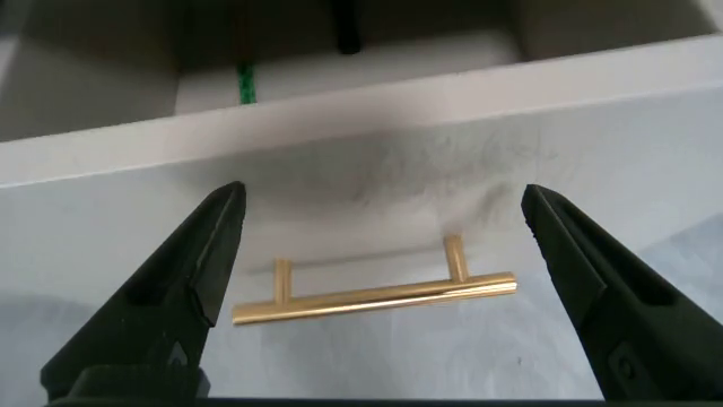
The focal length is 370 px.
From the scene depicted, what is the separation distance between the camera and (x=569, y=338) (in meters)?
0.51

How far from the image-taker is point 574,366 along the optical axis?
1.651 ft
